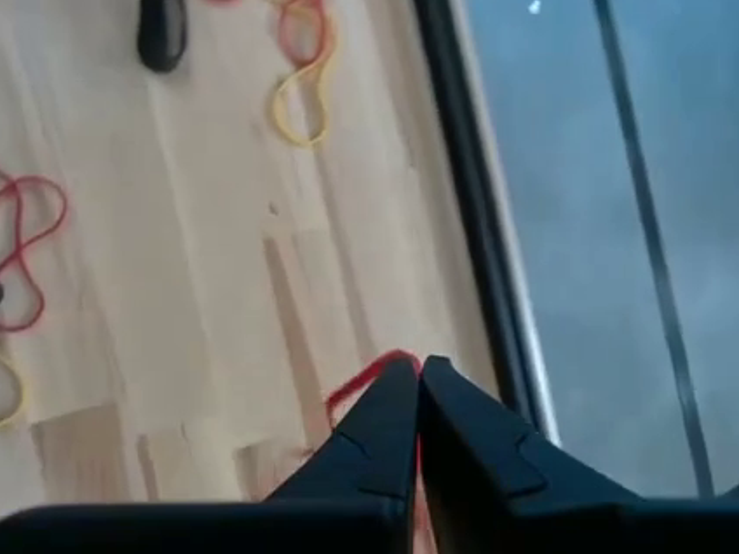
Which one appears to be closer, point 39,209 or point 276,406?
point 39,209

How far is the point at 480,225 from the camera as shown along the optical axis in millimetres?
385

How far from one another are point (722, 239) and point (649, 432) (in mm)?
723

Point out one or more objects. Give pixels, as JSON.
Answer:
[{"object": "red rubber band", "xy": [361, 385]}]

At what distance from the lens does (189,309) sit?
30.7cm

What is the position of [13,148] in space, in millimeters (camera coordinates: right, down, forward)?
(-176, -63, 277)

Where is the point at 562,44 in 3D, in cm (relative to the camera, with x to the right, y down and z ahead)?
(55.7, -67.3, 164.0)

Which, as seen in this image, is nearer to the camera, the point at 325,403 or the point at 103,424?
the point at 103,424

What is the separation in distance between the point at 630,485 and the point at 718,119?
125.5 cm

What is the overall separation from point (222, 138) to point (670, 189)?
1806mm

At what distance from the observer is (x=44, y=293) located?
278mm

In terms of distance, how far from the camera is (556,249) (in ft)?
5.132

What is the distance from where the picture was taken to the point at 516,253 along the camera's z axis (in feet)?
1.291

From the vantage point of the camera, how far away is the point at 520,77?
156.1cm

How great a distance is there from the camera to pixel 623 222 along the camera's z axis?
5.543 feet

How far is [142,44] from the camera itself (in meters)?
0.303

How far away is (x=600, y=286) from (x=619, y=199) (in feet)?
0.922

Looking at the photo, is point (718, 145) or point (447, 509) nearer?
point (447, 509)
